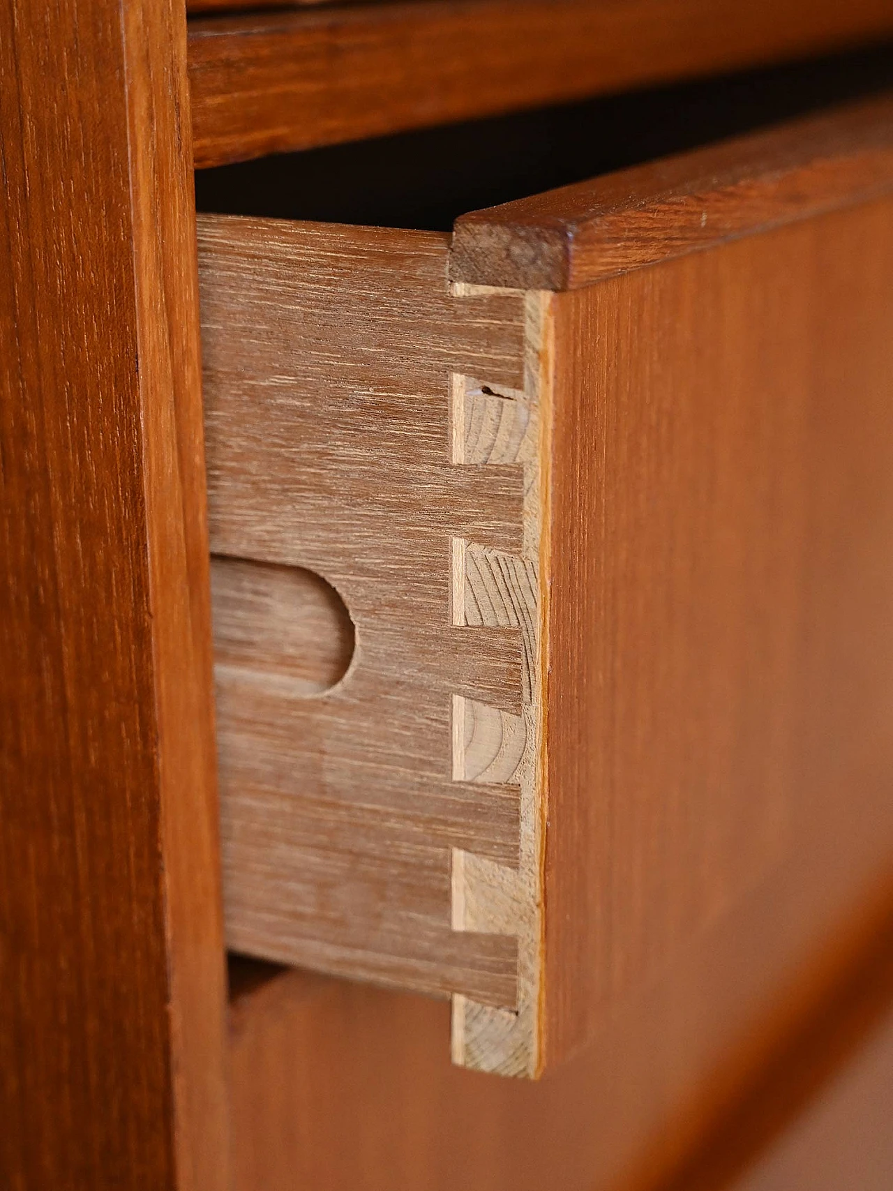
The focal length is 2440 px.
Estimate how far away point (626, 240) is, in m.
0.41
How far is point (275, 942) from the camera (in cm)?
46.1
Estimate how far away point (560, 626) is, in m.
0.42
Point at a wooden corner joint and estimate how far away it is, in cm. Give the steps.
Pixel: (498, 728)
Endpoints: (504, 1073), (534, 293)
Size in the image = √((534 − 504)² + (1073 − 293)²) = 781 px
Actual size ≈ 13.5 cm
Depth = focal length × actual size ÷ size in the image = 2440 × 13.5 ÷ 781 = 42.2 cm
